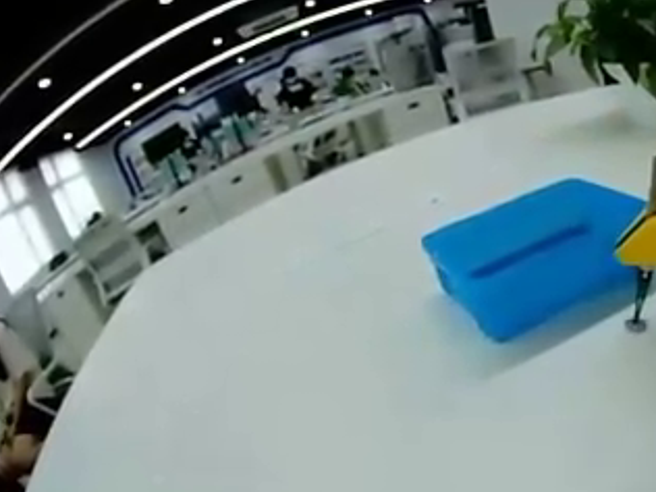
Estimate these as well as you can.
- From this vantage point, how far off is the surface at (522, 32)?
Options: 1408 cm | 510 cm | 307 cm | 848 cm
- 307 cm
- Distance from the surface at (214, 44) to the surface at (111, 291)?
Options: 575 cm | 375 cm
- 375 cm
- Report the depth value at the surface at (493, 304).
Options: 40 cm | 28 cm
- 28 cm
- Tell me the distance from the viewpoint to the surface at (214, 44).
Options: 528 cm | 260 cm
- 528 cm
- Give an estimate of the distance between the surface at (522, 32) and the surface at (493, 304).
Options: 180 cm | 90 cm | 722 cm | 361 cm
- 361 cm
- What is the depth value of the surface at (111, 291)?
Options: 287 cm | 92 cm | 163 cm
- 287 cm
